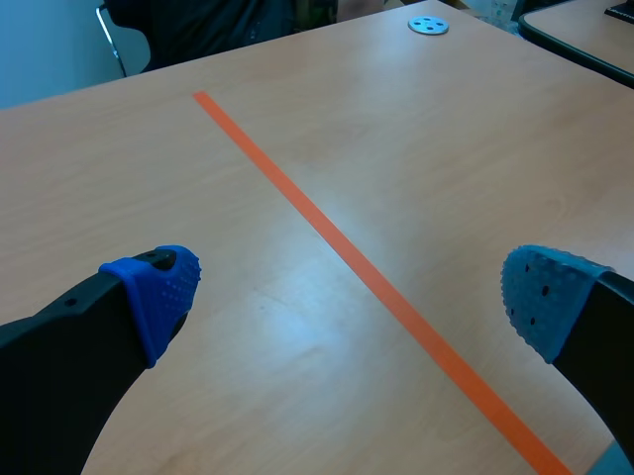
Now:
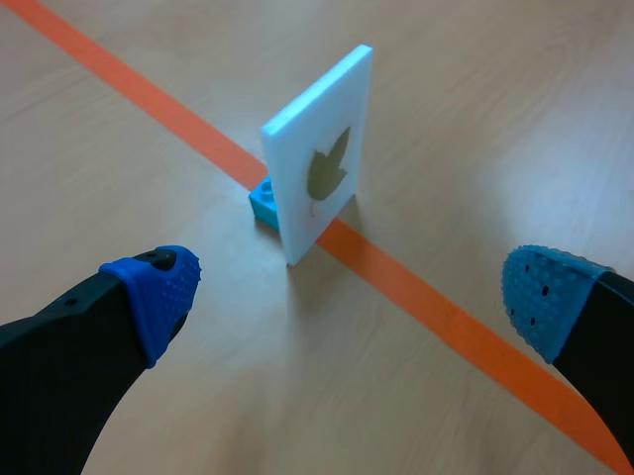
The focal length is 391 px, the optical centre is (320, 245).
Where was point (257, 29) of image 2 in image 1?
[359, 159]
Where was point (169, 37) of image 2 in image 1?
[306, 156]
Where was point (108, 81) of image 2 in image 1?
[267, 176]
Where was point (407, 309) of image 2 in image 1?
[418, 339]
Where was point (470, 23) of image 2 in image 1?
[497, 176]
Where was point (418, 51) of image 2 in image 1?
[458, 189]
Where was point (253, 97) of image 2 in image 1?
[349, 200]
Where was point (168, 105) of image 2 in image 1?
[299, 196]
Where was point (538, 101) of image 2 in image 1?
[532, 234]
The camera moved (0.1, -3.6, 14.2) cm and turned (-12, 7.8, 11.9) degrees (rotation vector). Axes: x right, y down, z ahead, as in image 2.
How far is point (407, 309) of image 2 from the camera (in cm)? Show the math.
In image 1: (418, 339)
Lens distortion: small
Corrected for the turn = (418, 339) rotated by (12, -7.8, -11.9) degrees = (370, 239)
Parallax in y = 239 - 309 = -70 px
Pixels from centre = 239 - 245 = -6 px
Depth = (focal length · move down - pixels from centre · move ahead) / parallax = (391 · (-3.6) - (-6) · 14.2) / (-70) = (-1407.6 - (-85.2)) / (-70) = -1322.4 / (-70) = 18.9 cm
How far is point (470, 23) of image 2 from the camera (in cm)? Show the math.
In image 1: (497, 176)
Lens distortion: small
Corrected for the turn = (497, 176) rotated by (12, -7.8, -11.9) degrees = (420, 62)
Parallax in x = 420 - 470 = -50 px
Pixels from centre = 420 - 320 = 100 px
Depth = (focal length · move right - pixels from centre · move ahead) / parallax = (391 · 0.1 - 100 · 14.2) / (-50) = (39.1 - 1420) / (-50) = -1380.9 / (-50) = 27.6 cm
